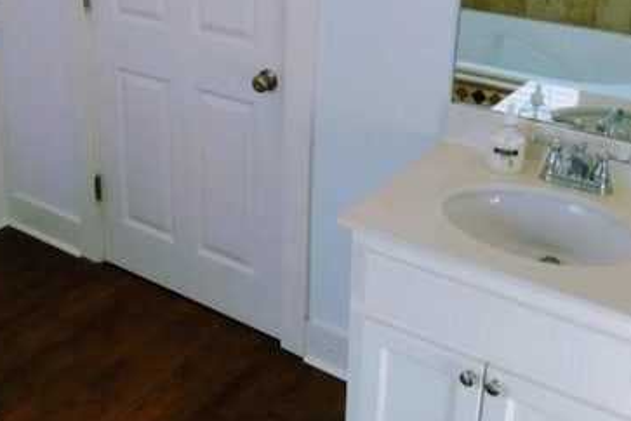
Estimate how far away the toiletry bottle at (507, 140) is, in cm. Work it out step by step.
Edges: (512, 115), (502, 173)
Real span ~ 13.2 cm
Apparent span = sqrt((512 - 502)**2 + (173 - 115)**2) = 59 px
Focal length ~ 870 px
Distance from the camera = focal length * real span / apparent span = 870 * 13.2 / 59 = 194.6 cm
